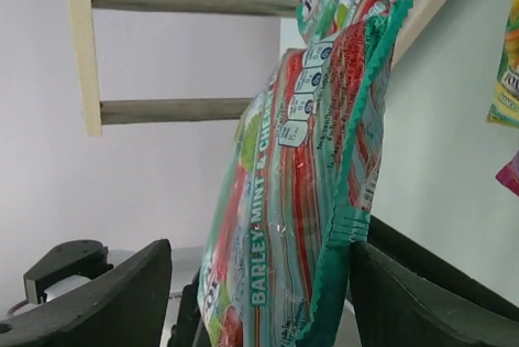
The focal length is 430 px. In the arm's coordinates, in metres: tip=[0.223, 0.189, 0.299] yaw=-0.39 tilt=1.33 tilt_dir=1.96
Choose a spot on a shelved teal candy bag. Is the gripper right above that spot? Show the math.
Shelved teal candy bag: at (298, 185)
Going straight down, the gripper lands: right of the picture
Error right in the picture ≈ 0.009 m (as if seen from straight overhead; perspective puts the point's pixel left of the landing spot)
Error up in the picture ≈ 0.019 m
Picture right, in the arm's axes = (cos(yaw), sin(yaw)) = (cos(-0.39), sin(-0.39)) = (0.925, -0.380)
Picture up, in the arm's axes = (-sin(yaw), cos(yaw)) = (0.380, 0.925)
Move = error right × picture right + error up × picture up = 0.009 × (0.925, -0.380) + 0.019 × (0.380, 0.925) = (0.016, 0.014) m
New position = tip + move = (0.223, 0.189) + (0.016, 0.014) = (0.239, 0.203) m
Distance to move = √(0.016² + 0.014²) = 0.021 m
Lined up (within 0.02 m)? 0.021 ≥ 0.02, so no
